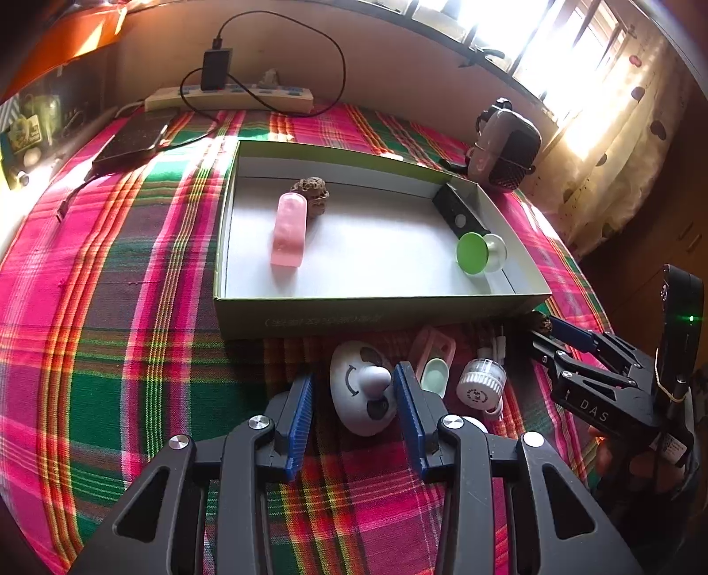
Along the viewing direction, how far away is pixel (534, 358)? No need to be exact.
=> About 16 centimetres.
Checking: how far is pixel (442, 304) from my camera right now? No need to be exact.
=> About 14 centimetres.
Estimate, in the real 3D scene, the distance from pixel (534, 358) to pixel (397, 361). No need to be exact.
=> About 11 centimetres.
